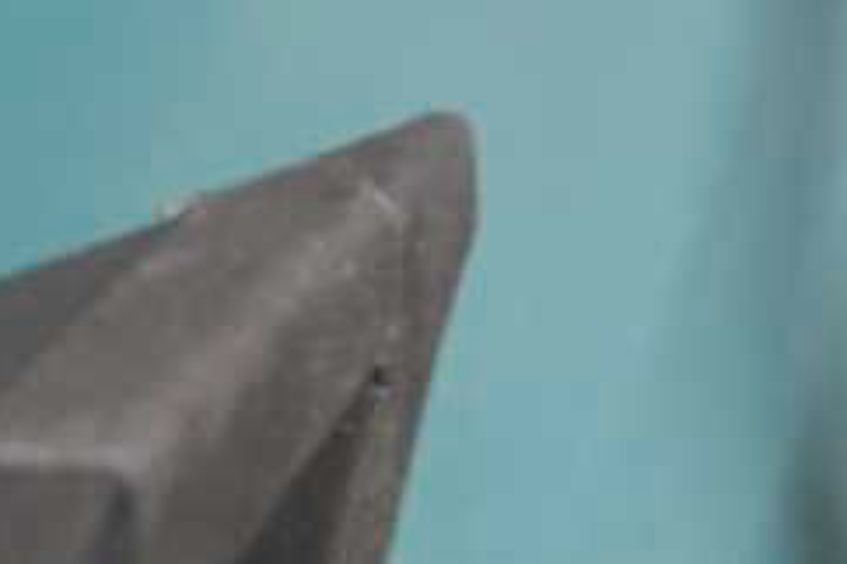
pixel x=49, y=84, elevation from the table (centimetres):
0.0
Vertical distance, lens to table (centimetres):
25.3
